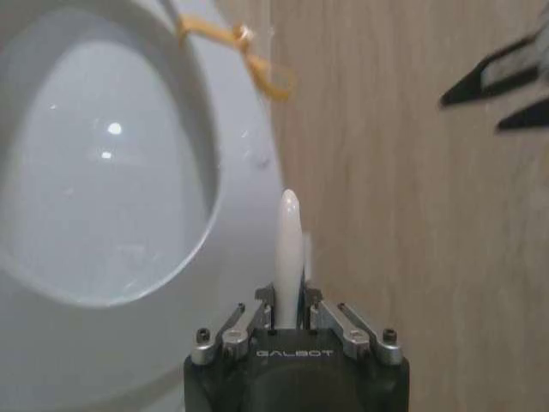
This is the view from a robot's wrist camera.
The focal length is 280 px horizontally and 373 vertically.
distant one of the spot at <88, 74>, the spot at <425, 340>: the spot at <425, 340>
viewer distance to the spot at <135, 136>: 33.5 centimetres
depth to the spot at <392, 84>: 61.0 centimetres
point-to-point distance the spot at <88, 74>–the spot at <135, 45>: 7.0 centimetres
camera-to-spot at <384, 97> distance: 62.3 centimetres
the spot at <48, 365> distance from viewpoint: 19.2 centimetres
